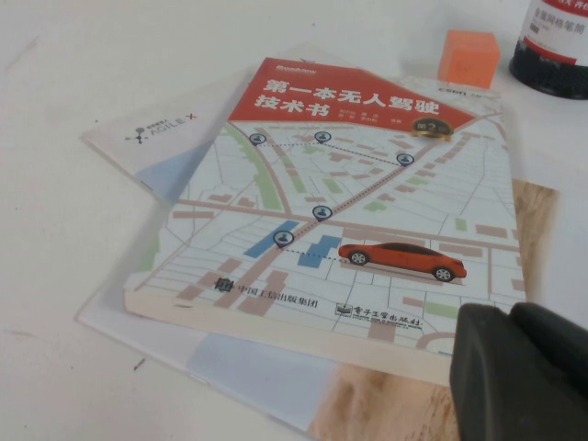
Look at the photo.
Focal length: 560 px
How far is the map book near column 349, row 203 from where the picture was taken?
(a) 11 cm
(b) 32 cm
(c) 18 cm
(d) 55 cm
b
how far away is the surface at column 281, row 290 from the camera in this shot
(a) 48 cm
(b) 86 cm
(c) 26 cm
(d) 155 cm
c
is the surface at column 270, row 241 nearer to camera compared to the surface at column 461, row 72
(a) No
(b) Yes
b
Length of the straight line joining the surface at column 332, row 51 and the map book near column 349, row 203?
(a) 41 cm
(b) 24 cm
b
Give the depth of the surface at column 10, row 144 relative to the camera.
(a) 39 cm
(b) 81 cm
a
